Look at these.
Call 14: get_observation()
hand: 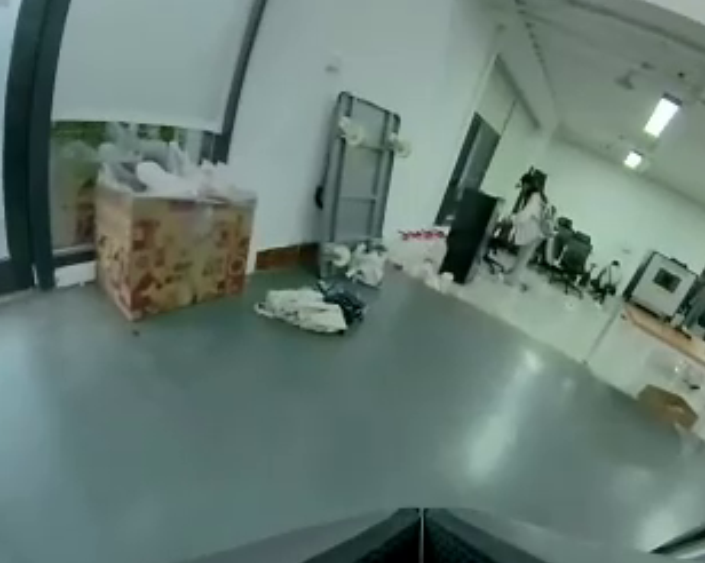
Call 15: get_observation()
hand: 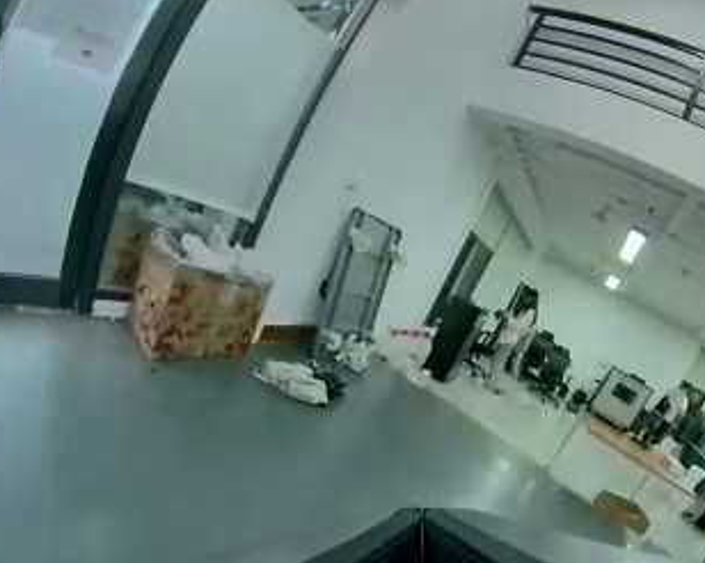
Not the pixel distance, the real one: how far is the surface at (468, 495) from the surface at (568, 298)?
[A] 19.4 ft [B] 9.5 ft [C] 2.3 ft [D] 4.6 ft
A
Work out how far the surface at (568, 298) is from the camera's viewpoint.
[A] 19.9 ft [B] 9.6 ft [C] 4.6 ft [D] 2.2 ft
A
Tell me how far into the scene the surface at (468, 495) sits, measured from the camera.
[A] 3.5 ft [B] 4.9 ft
B
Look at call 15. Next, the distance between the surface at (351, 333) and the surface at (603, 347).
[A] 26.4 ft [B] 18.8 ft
B
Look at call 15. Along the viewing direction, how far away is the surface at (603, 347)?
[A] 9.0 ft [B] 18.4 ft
B
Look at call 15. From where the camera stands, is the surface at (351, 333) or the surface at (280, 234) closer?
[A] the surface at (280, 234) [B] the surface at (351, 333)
A
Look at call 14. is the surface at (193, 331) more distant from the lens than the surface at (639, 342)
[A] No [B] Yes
A
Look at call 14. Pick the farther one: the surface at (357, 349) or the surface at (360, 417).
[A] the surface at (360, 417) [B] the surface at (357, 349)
B
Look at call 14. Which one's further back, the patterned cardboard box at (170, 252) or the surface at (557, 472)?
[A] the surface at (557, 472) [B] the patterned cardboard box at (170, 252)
B
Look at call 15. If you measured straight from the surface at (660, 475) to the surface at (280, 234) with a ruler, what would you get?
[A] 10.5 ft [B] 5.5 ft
A
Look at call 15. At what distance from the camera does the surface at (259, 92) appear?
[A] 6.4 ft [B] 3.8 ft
A
